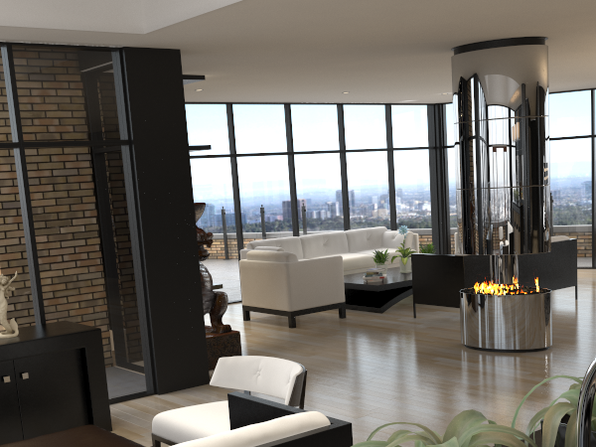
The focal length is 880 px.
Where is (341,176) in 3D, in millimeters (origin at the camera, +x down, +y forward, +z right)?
(-706, 13567, 663)

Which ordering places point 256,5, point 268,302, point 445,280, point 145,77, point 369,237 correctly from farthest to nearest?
point 369,237, point 268,302, point 445,280, point 145,77, point 256,5

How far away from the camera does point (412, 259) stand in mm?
10000

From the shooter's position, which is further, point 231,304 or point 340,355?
point 231,304

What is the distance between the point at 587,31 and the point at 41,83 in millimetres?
4407

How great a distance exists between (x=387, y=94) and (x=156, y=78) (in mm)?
5932

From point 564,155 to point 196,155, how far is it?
19.0ft

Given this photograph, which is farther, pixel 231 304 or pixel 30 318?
pixel 231 304

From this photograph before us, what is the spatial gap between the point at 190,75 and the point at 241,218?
377cm

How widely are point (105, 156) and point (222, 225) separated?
535 cm

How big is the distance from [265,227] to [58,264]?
614 cm

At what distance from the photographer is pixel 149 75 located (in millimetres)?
7105

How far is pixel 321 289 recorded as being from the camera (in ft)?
33.3

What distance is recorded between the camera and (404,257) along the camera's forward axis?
11.6 m

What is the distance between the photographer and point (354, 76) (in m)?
10.0

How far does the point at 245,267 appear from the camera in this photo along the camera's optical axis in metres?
10.5

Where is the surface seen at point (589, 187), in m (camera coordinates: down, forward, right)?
(-0.56, 13.56, 4.51)

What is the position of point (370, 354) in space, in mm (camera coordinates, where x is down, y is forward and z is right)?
(1229, 8186, 679)

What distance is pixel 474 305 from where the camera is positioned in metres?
7.99

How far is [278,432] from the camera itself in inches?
124

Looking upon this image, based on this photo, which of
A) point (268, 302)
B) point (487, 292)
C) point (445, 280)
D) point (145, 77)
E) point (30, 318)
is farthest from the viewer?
point (268, 302)

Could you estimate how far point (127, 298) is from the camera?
707 centimetres

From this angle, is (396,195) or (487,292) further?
(396,195)
